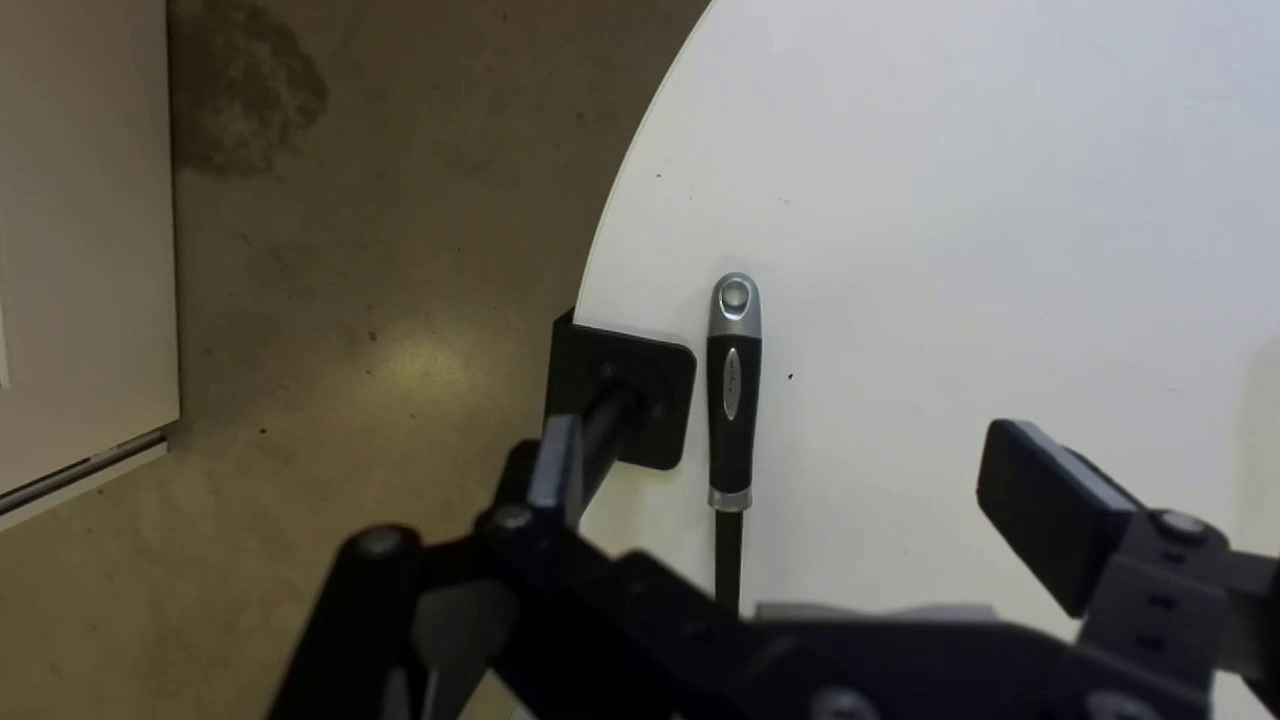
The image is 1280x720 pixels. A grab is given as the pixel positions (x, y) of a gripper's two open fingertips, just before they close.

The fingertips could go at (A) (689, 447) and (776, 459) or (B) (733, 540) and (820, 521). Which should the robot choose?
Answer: A

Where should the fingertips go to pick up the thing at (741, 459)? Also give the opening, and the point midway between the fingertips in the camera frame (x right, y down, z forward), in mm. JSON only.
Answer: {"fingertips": [[695, 438], [774, 443]], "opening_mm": 44, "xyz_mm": [55, 45, 413]}

